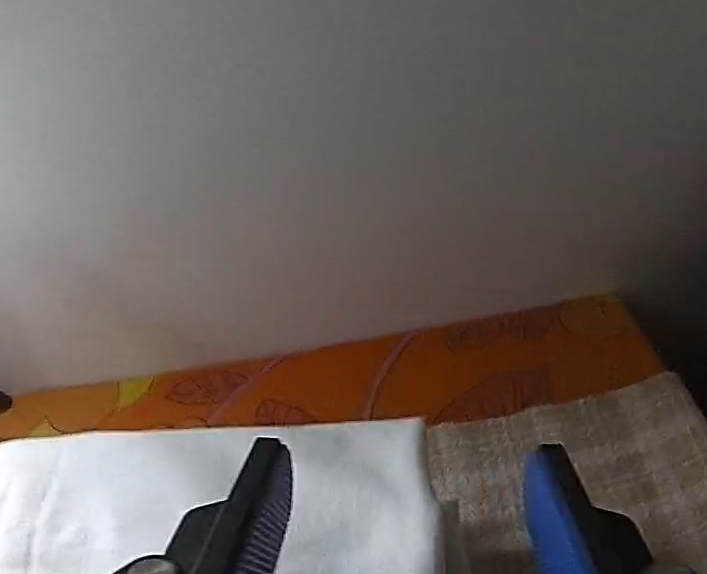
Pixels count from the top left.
| farther of the spot at (x=623, y=562) and the spot at (x=217, y=31) | the spot at (x=217, y=31) |
| the spot at (x=146, y=195) depth from viewpoint | 315 millimetres |
| the spot at (x=631, y=86) z-depth | 292 millimetres |
| the spot at (x=467, y=421) or the spot at (x=660, y=456) in front | the spot at (x=660, y=456) |
